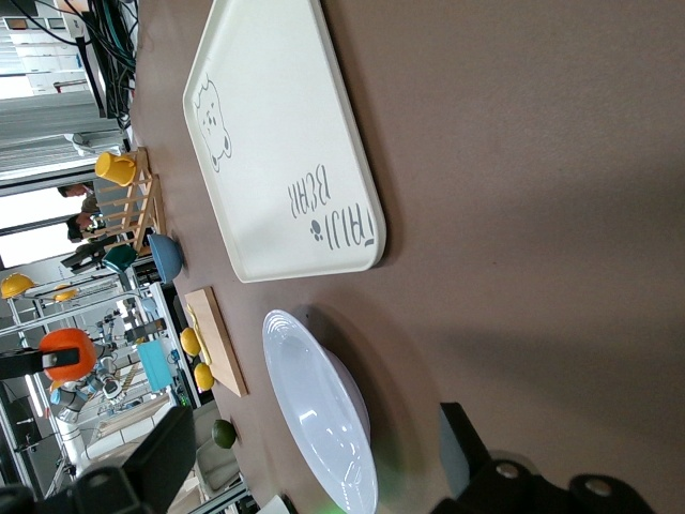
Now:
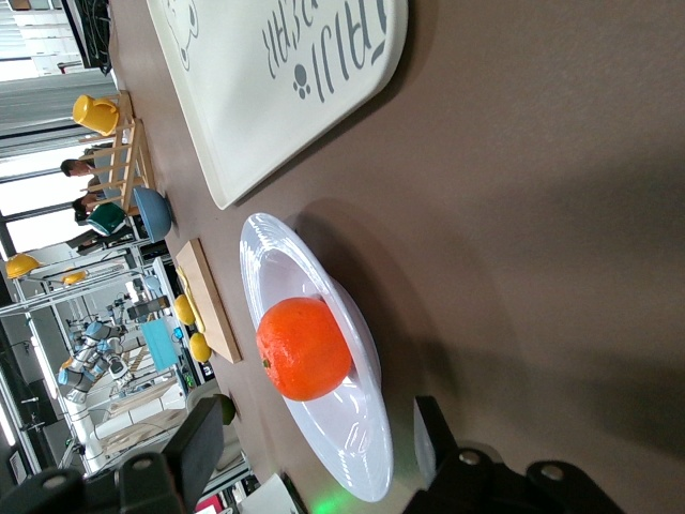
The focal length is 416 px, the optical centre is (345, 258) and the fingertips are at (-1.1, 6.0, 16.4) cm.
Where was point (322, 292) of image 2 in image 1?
[327, 367]
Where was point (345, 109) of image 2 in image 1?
[347, 261]
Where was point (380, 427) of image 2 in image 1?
[369, 469]
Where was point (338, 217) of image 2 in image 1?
[341, 319]
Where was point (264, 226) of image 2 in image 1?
[287, 322]
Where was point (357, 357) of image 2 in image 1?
[353, 413]
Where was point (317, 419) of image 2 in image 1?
[318, 451]
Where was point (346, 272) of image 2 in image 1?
[345, 355]
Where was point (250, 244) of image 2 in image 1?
[273, 327]
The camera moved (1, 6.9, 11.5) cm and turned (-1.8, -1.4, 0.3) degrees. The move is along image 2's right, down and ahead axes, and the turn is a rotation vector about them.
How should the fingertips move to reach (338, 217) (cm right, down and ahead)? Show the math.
Match in image 1: (341, 319)
Lens distortion: small
With the camera's turn undone = (341, 319) rotated by (1.8, 1.4, -0.3) degrees = (351, 306)
Disparity in y = 306 - 217 = 89 px
Pixels from centre = 306 - 258 = 48 px
Depth = (focal length * move down - pixels from centre * move ahead) / disparity = (416 * 6.9 - 48 * 11.5) / 89 = (2870.4 - 552) / 89 = 2318.4 / 89 = 26.0 cm
Right of the camera = (x - centre x) * depth / focal length = (338 - 345) * 26.0 / 416 = -0.4 cm
Down from the camera = (y - centre y) * depth / focal length = (217 - 258) * 26.0 / 416 = -2.6 cm
From the fingertips = (right, down, depth) - fingertips = (-0.4, -2.6, 26.0) - (-1.1, 6.0, 16.4) = (0.7, -8.6, 9.6) cm
Between the fingers? no
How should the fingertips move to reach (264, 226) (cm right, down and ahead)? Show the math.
Match in image 1: (287, 322)
Lens distortion: small
With the camera's turn undone = (287, 322) rotated by (1.8, 1.4, -0.3) degrees = (298, 309)
Disparity in y = 309 - 226 = 83 px
Pixels from centre = 309 - 258 = 51 px
Depth = (focal length * move down - pixels from centre * move ahead) / disparity = (416 * 6.9 - 51 * 11.5) / 83 = (2870.4 - 586.5) / 83 = 2283.9 / 83 = 27.5 cm
Right of the camera = (x - centre x) * depth / focal length = (264 - 345) * 27.5 / 416 = -5.4 cm
Down from the camera = (y - centre y) * depth / focal length = (226 - 258) * 27.5 / 416 = -2.1 cm
From the fingertips = (right, down, depth) - fingertips = (-5.4, -2.1, 27.5) - (-1.1, 6.0, 16.4) = (-4.3, -8.1, 11.1) cm
Between the fingers? no
